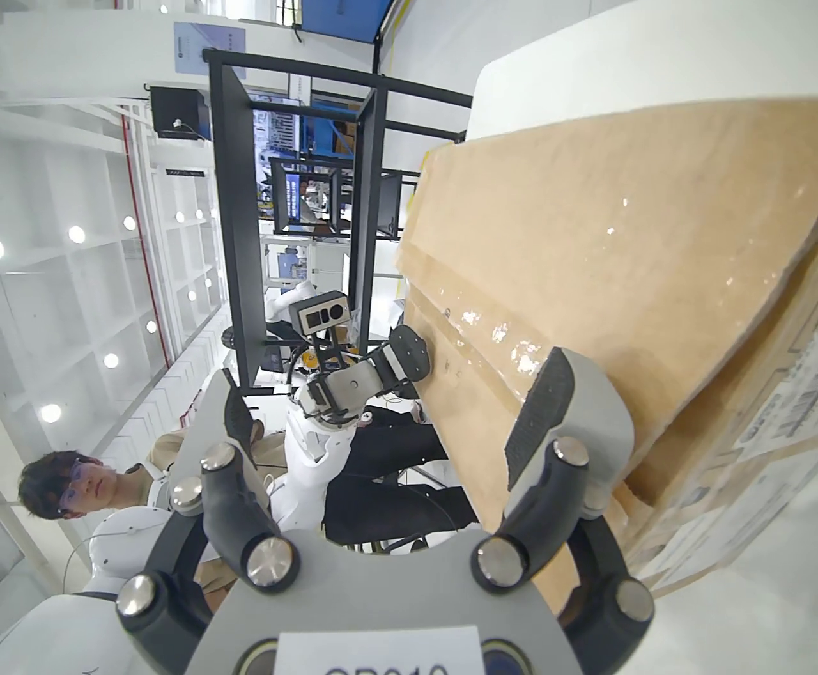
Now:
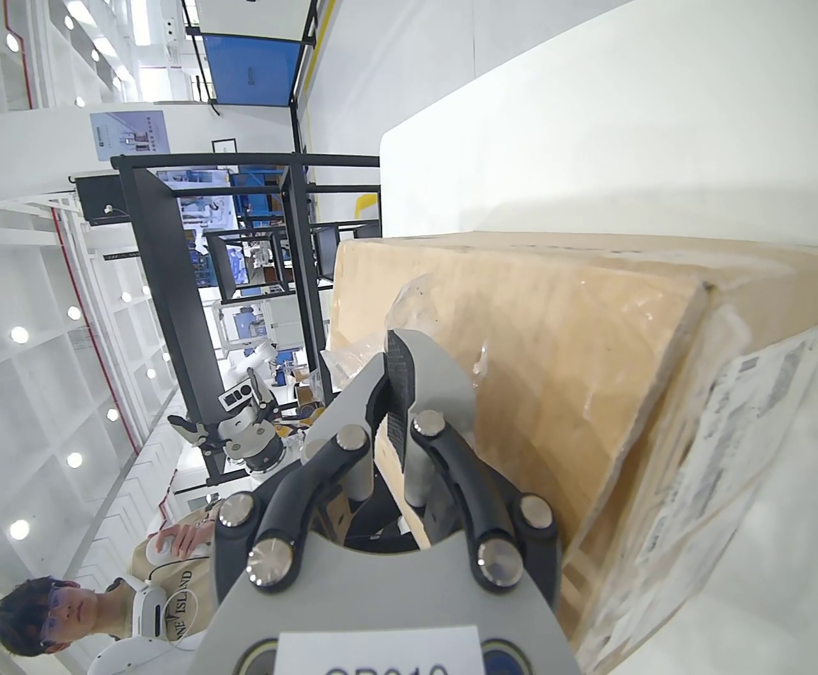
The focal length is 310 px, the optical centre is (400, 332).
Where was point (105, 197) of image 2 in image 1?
[176, 110]
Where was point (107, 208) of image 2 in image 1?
[176, 122]
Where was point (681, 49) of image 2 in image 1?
out of view
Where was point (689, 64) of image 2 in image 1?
out of view
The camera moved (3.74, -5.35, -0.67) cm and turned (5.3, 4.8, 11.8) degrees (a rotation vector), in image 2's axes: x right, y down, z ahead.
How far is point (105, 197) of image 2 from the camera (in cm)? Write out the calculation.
Match in image 1: (176, 110)
Lens distortion: too large to triangulate
Estimated depth ≈ 251.9 cm
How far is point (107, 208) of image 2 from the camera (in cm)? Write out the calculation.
Match in image 1: (176, 122)
Lens distortion: too large to triangulate
Estimated depth ≈ 255.9 cm
